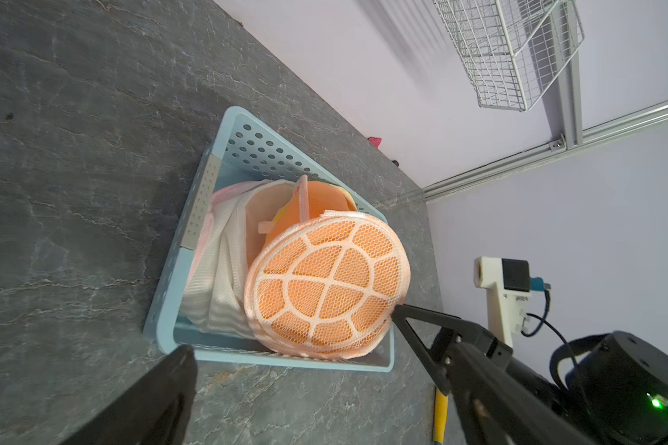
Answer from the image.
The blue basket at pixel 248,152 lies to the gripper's left.
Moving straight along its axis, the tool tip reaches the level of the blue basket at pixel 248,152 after 24.5 centimeters.
